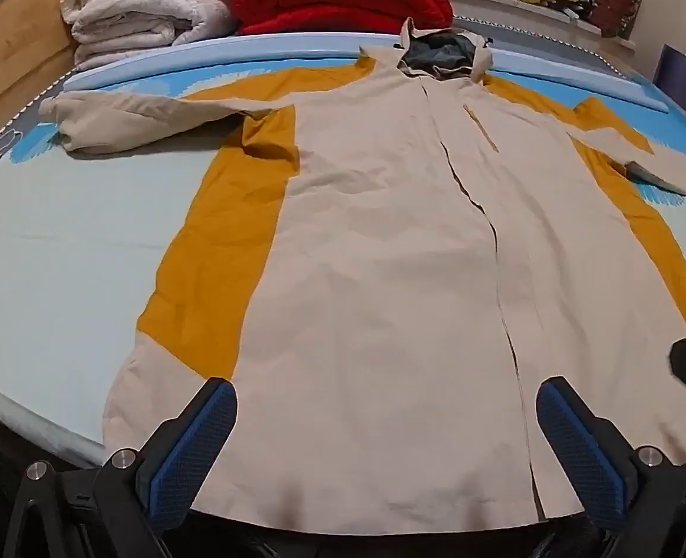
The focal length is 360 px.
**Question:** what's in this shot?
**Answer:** A beige and mustard-yellow long-sleeved garment lies spread out on a light blue surface, with folded bedding behind it and two gripper fingers in the foreground.

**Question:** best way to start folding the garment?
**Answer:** Fold the sleeves inward first.

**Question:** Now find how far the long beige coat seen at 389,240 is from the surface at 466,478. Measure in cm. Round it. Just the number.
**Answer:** 21

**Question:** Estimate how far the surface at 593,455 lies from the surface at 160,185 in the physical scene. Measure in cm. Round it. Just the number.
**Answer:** 48

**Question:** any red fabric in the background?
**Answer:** Yes, at the top.

